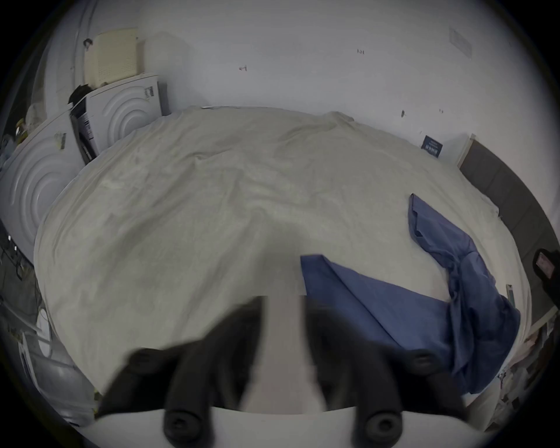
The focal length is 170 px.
distance camera pixel (271, 305)
[cm] Roughly is fine. 15 cm.
Tell me by how much pixel (248, 238) is farther from the camera than pixel (206, 275). [cm] Roughly is fine. Around 4 cm, I think.
Which of pixel (288, 159) and pixel (360, 202) is the camera farther from? My answer is pixel (288, 159).
For this image, determine the depth of pixel (170, 275). [cm] Roughly is fine. It's roughly 15 cm from the lens.
Estimate depth: pixel (167, 258). [cm] Roughly is fine. Around 17 cm.
